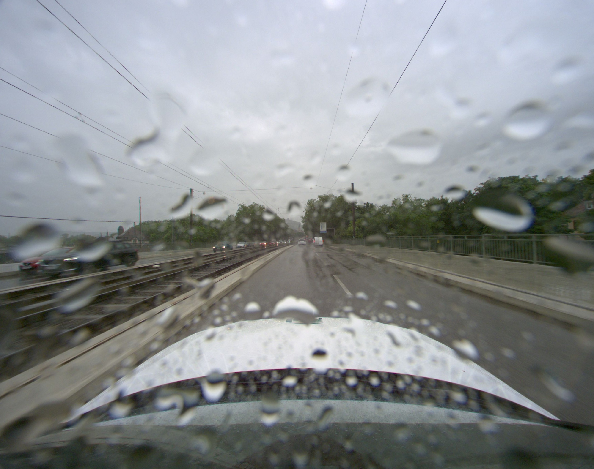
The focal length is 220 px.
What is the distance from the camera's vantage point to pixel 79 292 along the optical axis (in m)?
6.40

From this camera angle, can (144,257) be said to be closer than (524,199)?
Yes

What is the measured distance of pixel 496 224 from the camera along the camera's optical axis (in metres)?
32.4

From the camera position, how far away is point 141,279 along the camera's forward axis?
24.9ft

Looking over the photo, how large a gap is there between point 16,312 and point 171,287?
2.98 m

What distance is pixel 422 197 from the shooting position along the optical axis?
54529 mm

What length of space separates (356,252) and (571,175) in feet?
174

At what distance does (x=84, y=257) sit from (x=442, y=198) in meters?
64.5

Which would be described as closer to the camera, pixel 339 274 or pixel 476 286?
pixel 476 286

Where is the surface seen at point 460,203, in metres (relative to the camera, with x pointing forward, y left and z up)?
(55.06, -39.44, 7.26)

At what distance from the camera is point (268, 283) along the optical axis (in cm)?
708

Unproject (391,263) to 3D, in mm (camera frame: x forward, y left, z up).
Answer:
(11319, -4578, -1527)

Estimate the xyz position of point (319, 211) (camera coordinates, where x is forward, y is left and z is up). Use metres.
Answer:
(71.80, -6.01, 6.96)

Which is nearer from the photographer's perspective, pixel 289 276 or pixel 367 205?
pixel 289 276

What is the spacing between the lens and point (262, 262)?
11424mm

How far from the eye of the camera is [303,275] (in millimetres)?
8460

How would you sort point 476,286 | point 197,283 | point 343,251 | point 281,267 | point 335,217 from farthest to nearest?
point 335,217
point 343,251
point 281,267
point 197,283
point 476,286

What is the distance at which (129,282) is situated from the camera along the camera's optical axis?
707 cm

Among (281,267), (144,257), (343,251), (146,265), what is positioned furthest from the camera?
(343,251)

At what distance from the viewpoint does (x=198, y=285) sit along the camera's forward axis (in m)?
6.90

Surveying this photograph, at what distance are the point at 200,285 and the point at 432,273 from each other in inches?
305

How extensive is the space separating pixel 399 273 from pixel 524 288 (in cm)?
386

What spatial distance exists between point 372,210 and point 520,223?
30.4 metres
